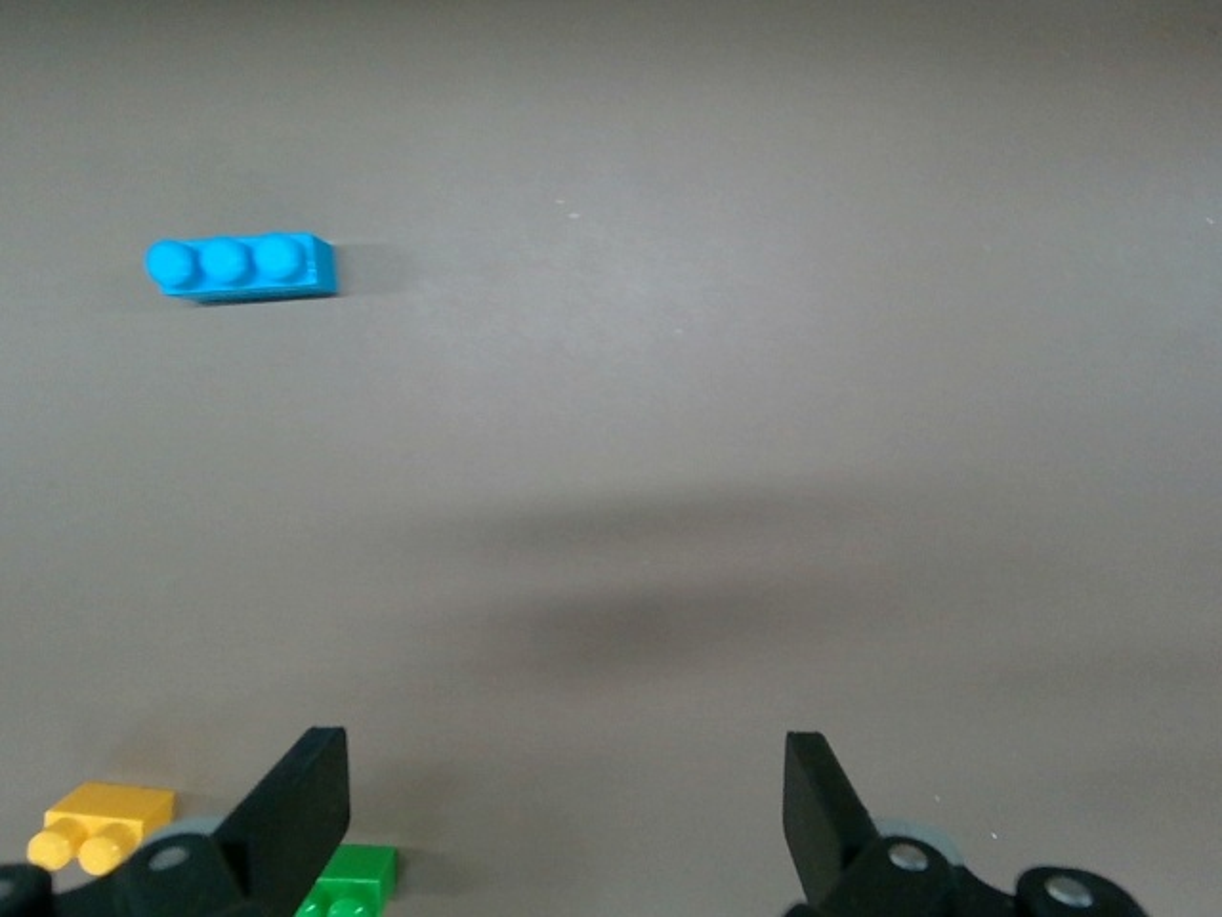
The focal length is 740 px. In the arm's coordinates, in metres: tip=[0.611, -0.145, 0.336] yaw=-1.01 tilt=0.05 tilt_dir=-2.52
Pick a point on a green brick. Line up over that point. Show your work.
Green brick: at (352, 879)
Going straight down, the gripper lands at: (600, 488)
Gap right in the image ≈ -0.174 m
Gap up in the image ≈ -0.257 m
Image right, in the arm's axes = (cos(yaw), sin(yaw)) = (cos(-1.01), sin(-1.01)) = (0.532, -0.847)
Image up, in the arm's axes = (-sin(yaw), cos(yaw)) = (0.847, 0.532)
Move = gap right × image right + gap up × image up = -0.174 × (0.532, -0.847) + (-0.257) × (0.847, 0.532) = (-0.310, 0.011) m
Target = tip + move = (0.611, -0.145) + (-0.310, 0.011) = (0.301, -0.134) m
Distance to move = √((-0.310)² + 0.011²) = 0.310 m
Lined up before the move (within 0.02 m)? 0.310 ≥ 0.02, so no
